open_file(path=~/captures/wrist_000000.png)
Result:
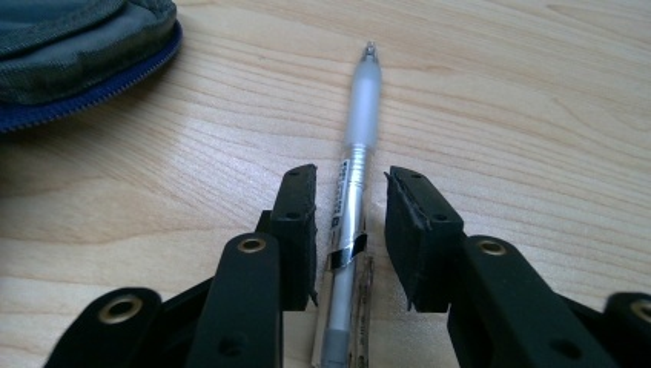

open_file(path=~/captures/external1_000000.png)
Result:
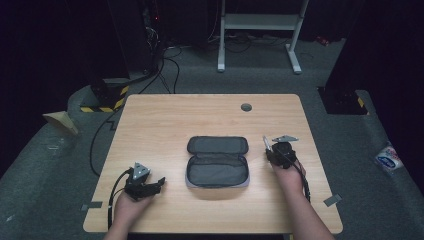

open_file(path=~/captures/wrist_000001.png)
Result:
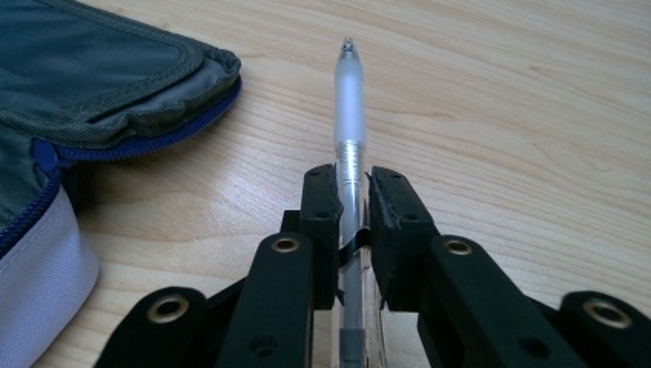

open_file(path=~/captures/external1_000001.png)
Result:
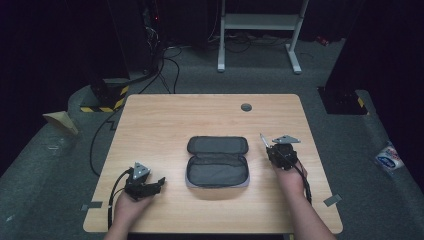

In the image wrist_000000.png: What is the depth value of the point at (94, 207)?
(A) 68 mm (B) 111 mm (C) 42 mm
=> B
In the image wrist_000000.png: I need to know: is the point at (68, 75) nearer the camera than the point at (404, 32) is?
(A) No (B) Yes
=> B
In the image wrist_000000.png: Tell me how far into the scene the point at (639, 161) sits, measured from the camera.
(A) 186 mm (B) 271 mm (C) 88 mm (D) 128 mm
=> D
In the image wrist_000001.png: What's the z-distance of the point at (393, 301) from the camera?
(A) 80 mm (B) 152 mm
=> A
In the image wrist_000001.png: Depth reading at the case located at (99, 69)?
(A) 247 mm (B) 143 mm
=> B
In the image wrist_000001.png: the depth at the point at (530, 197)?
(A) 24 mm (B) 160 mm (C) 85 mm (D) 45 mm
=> B
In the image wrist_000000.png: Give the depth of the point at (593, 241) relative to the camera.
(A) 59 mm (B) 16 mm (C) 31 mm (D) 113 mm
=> D
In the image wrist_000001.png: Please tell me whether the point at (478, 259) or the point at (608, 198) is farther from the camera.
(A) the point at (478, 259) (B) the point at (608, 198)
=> B
